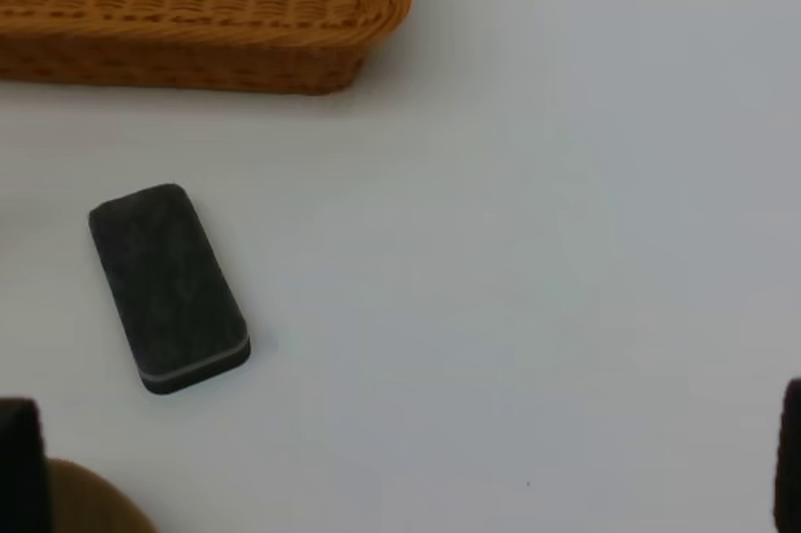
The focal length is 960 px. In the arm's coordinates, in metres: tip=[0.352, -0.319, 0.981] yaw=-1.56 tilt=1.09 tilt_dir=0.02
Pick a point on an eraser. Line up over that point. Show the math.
Eraser: at (169, 287)
Where the gripper would land: below the image
Offset right in the image ≈ -0.106 m
Offset up in the image ≈ 0.201 m
Image right, in the arm's axes = (cos(yaw), sin(yaw)) = (cos(-1.56), sin(-1.56)) = (0.011, -1.000)
Image up, in the arm's axes = (-sin(yaw), cos(yaw)) = (1.000, 0.011)
Move = offset right · image right + offset up · image up = -0.106 · (0.011, -1.000) + 0.201 · (1.000, 0.011) = (0.200, 0.108) m
Target = tip + move = (0.352, -0.319) + (0.200, 0.108) = (0.552, -0.211) m
Length of the move = √(0.200² + 0.108²) = 0.227 m
Lined up to begin with (within 0.02 m)? 0.227 ≥ 0.02, so no
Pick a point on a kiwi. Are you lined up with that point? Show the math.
Kiwi: at (101, 512)
Where the gripper would land: below the image
Offset right in the image ≈ -0.113 m
Offset up in the image ≈ 0.089 m
Image right, in the arm's axes = (cos(yaw), sin(yaw)) = (cos(-1.56), sin(-1.56)) = (0.011, -1.000)
Image up, in the arm's axes = (-sin(yaw), cos(yaw)) = (1.000, 0.011)
Move = offset right · image right + offset up · image up = -0.113 · (0.011, -1.000) + 0.089 · (1.000, 0.011) = (0.088, 0.114) m
Target = tip + move = (0.352, -0.319) + (0.088, 0.114) = (0.440, -0.205) m
Length of the move = √(0.088² + 0.114²) = 0.144 m
Lined up (within 0.02 m)? 0.144 ≥ 0.02, so no
